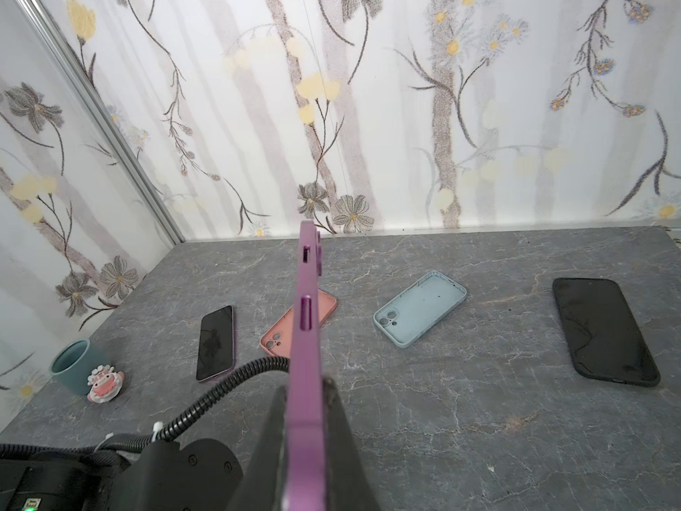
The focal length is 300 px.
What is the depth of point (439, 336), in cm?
46.3
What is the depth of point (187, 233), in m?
0.992
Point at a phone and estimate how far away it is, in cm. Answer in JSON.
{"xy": [609, 351], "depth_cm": 37.4}
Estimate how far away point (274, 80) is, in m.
0.630
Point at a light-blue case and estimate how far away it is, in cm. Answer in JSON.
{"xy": [433, 296], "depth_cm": 51.8}
